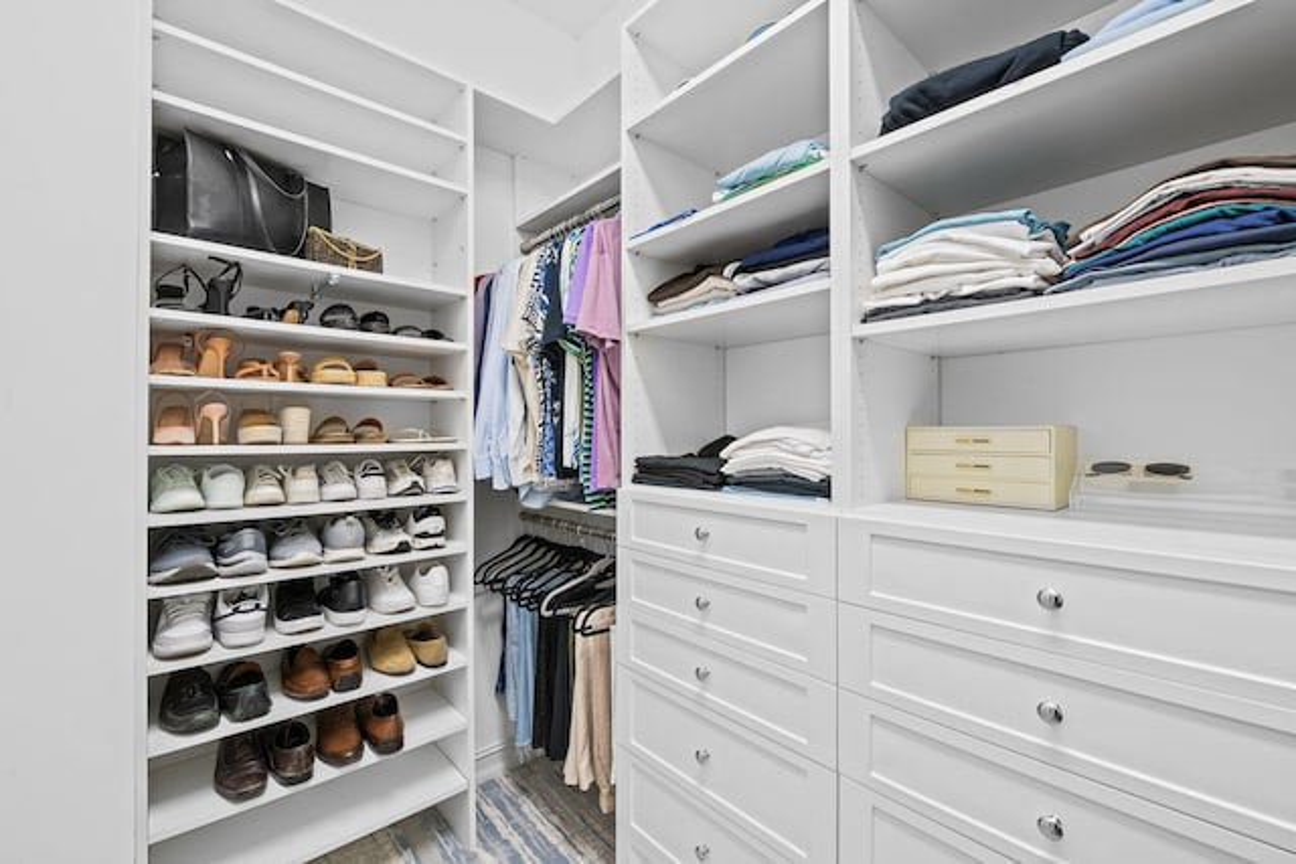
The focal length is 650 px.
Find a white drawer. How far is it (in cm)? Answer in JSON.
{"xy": [736, 686], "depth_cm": 113.1}
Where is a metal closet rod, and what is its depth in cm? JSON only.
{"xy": [572, 223], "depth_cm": 174.6}
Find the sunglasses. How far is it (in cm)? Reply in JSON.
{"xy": [1139, 470], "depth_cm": 92.5}
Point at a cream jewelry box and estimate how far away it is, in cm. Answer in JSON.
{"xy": [991, 466], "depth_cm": 99.3}
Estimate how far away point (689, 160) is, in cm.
151.3
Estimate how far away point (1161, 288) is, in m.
0.760
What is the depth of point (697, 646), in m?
1.198
